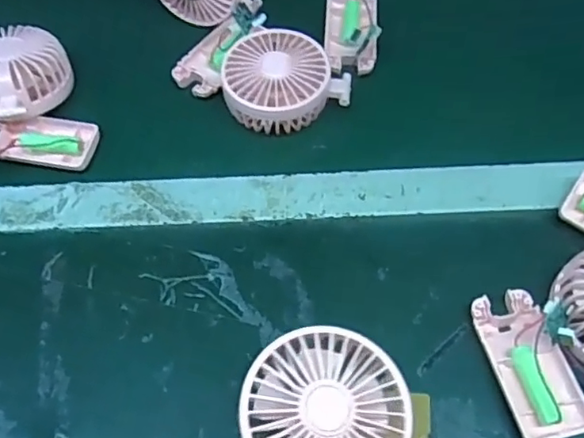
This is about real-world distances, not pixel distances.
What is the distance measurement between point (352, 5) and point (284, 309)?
1.014 feet

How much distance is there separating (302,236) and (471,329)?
0.436 feet

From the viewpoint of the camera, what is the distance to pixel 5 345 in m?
0.389

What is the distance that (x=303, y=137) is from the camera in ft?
1.603

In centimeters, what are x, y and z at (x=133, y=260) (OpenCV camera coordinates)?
(-11.6, 3.1, 42.3)

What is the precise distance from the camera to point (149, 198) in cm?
44.8

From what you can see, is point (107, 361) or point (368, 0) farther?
point (368, 0)

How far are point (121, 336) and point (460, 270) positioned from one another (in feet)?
0.798

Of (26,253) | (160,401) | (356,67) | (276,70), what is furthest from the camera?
(356,67)

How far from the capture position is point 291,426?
293 mm

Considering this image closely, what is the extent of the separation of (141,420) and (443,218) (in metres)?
0.256

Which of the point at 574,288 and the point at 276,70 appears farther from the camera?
the point at 276,70

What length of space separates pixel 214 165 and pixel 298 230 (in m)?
0.104

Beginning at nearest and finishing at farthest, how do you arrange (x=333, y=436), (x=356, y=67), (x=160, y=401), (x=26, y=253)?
1. (x=333, y=436)
2. (x=160, y=401)
3. (x=26, y=253)
4. (x=356, y=67)

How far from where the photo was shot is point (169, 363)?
0.386 meters

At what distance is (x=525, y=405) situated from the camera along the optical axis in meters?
0.372

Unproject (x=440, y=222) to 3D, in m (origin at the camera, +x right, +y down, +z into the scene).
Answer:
(0.110, 0.003, 0.443)

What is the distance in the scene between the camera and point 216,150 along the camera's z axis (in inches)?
19.46

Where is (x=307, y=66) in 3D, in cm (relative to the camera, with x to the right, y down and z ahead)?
(1.2, -12.3, 47.0)

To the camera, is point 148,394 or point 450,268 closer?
point 148,394

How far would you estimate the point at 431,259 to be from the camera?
1.414 ft

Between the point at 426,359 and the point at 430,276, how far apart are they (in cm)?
6.2

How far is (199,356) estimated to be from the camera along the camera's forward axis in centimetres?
38.9
